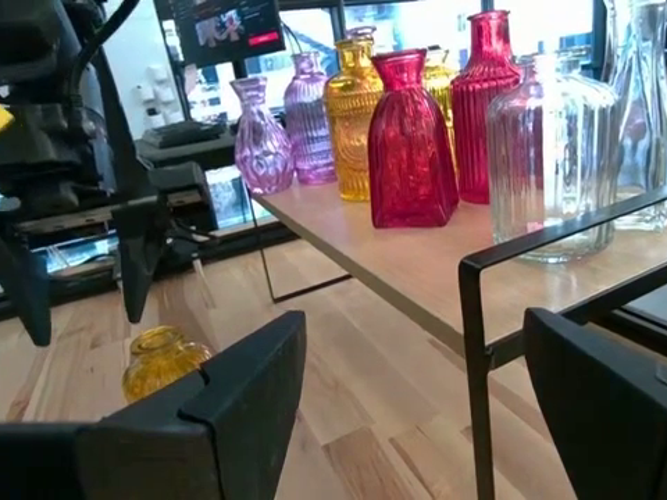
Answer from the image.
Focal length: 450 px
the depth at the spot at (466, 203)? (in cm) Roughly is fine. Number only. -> 33
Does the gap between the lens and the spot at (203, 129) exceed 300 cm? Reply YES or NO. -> NO
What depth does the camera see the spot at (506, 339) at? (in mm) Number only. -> 165
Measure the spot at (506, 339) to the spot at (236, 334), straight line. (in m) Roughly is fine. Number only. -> 0.39
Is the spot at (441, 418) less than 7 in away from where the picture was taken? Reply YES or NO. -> NO
